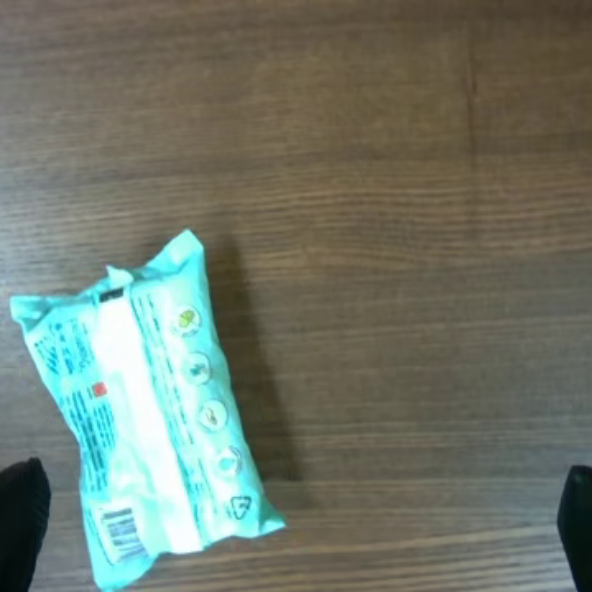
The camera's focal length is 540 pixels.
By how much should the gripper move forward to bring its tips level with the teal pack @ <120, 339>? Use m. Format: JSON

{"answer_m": 0.107}

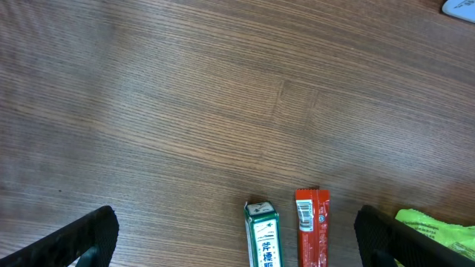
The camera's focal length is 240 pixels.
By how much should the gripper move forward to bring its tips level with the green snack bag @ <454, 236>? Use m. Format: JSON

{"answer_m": 0.116}

